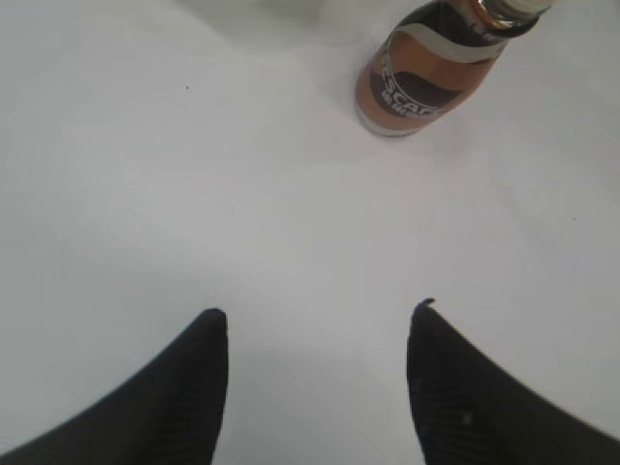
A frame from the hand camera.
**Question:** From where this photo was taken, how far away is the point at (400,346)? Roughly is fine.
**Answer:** 33 centimeters

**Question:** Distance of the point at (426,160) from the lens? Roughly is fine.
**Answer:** 34 centimeters

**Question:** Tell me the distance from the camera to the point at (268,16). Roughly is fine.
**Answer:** 33 centimeters

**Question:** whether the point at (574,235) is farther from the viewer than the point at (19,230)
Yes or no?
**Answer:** yes

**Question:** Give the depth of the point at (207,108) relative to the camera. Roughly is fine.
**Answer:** 32 centimeters

